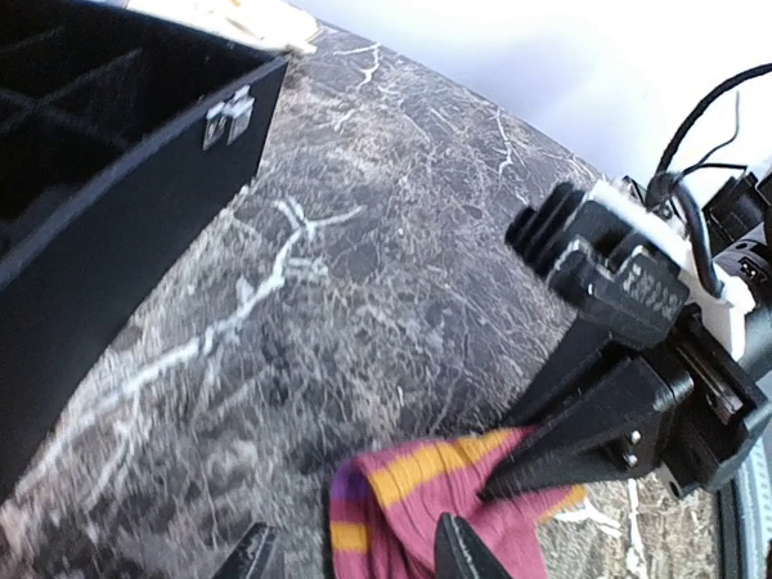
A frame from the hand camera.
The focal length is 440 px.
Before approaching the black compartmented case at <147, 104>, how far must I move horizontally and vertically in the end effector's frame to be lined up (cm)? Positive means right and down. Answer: -11.8, -10.3
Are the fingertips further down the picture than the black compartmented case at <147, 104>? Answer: yes
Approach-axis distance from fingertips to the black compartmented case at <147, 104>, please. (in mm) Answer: 179
